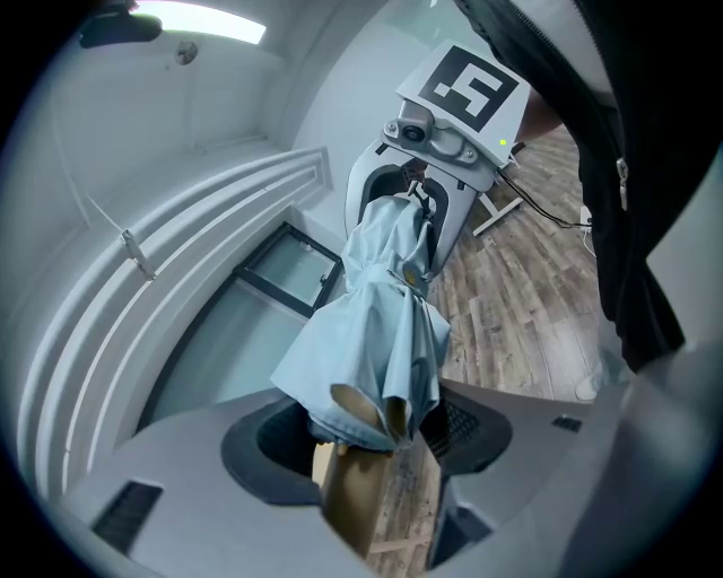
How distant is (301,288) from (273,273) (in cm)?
33.3

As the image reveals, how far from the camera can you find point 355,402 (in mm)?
66

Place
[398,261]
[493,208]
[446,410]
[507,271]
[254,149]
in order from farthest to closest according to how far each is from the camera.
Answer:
1. [254,149]
2. [493,208]
3. [507,271]
4. [398,261]
5. [446,410]

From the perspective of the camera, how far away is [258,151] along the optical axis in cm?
178.1

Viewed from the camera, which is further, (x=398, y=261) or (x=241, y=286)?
(x=241, y=286)

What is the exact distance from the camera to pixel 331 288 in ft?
6.502

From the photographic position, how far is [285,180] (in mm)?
1749

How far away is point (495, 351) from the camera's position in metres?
0.893

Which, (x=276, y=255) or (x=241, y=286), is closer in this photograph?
(x=241, y=286)

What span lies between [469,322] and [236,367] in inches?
73.99

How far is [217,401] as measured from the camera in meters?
0.941

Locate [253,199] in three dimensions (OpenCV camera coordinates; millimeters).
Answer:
(-1056, -922, 1377)

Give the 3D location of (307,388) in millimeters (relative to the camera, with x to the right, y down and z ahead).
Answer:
(-26, 45, 73)

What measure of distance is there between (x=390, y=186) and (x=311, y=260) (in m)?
2.045

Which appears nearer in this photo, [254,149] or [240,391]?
[240,391]

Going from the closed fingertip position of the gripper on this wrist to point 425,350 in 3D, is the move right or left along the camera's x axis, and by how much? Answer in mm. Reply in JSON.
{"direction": "right", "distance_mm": 26}

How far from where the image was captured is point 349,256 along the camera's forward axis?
0.145 m

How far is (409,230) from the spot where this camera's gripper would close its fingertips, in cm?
11.4

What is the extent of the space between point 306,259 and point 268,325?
0.948m

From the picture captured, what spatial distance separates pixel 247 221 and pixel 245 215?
72 millimetres

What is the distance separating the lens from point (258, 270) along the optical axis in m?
1.614

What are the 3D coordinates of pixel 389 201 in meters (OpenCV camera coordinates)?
(0.025, -0.087, 0.148)

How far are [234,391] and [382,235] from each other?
1.596m

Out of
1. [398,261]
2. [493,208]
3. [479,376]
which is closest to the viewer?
[398,261]

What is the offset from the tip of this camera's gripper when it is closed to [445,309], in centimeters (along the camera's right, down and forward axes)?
(74.8, 9.3, 135.1)

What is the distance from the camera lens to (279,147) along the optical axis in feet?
6.798

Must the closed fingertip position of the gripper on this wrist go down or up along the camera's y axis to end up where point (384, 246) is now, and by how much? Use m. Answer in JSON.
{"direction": "up", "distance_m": 0.092}
